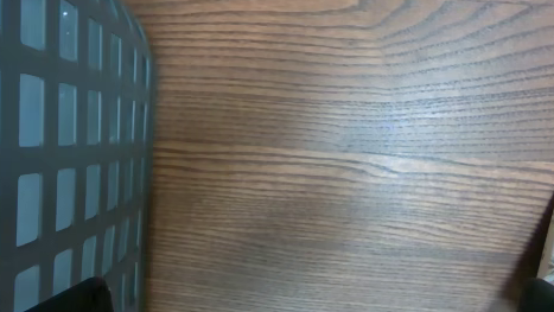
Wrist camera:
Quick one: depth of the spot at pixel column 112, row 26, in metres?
0.221 metres, roughly.
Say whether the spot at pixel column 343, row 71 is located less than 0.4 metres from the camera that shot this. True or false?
true
